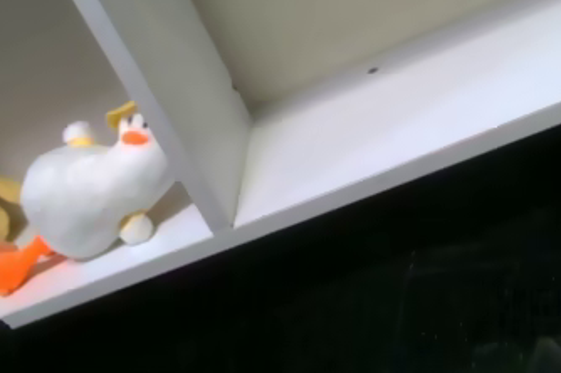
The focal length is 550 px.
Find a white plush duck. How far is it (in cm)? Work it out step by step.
Position in the image: (93, 187)
Edges: (49, 151), (90, 257)
Size in the image = √((90 − 49)² + (257 − 151)²) = 114 px
True size ≈ 7.6 cm
Distance from the camera = focal length × true size / size in the image = 550 × 7.6 / 114 = 36.7 cm
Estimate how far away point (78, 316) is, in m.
0.498
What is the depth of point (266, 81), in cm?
49.4
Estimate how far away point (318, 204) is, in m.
0.315
